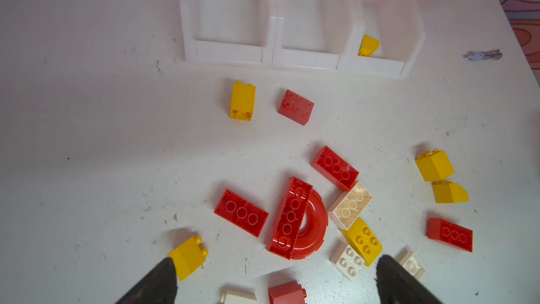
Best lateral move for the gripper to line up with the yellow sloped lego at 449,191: right.
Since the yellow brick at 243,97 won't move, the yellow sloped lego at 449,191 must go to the left in the image to meet it.
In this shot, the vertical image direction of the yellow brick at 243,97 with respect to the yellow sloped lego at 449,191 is up.
